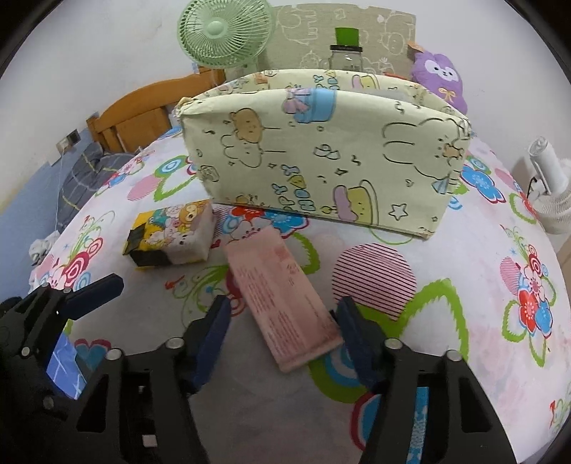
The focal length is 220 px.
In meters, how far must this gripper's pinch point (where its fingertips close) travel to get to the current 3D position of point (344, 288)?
0.038

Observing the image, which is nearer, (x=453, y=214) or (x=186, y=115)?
(x=186, y=115)

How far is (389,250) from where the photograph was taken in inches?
5.80

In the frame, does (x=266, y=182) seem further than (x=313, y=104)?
Yes

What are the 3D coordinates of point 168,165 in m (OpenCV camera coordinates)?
(-0.171, -0.118, 0.278)

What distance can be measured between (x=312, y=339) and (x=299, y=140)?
112mm

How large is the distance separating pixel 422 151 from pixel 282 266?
10.9 cm

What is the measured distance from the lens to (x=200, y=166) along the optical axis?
158mm

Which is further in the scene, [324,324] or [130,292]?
[130,292]

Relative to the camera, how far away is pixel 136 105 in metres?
0.632

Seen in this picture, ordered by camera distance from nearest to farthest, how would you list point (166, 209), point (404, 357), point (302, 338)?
point (404, 357)
point (302, 338)
point (166, 209)

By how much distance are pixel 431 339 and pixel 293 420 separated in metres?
0.092

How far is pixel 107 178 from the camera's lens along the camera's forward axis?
66.2 cm

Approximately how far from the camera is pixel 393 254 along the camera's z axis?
0.476 feet

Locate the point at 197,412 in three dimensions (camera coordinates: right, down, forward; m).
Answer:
(-0.048, 0.094, 0.090)

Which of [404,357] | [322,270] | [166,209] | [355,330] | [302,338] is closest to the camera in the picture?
[404,357]

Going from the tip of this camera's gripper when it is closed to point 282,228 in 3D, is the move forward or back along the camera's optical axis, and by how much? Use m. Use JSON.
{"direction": "forward", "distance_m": 0.039}

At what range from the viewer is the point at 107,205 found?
9.37 inches

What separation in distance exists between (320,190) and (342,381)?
0.119 meters

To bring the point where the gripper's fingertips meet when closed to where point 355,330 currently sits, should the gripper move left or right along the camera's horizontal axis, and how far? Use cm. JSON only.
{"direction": "right", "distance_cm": 3.0}

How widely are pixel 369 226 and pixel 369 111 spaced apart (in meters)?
0.092

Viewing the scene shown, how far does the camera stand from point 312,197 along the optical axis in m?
0.153

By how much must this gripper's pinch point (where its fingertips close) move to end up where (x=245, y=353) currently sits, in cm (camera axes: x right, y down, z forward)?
(-2.3, 2.5, -1.7)

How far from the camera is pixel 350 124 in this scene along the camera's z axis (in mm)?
102

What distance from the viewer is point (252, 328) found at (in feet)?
0.402

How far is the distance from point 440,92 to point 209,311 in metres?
0.563

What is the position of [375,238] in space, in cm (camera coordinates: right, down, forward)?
(6.9, -0.5, 15.5)
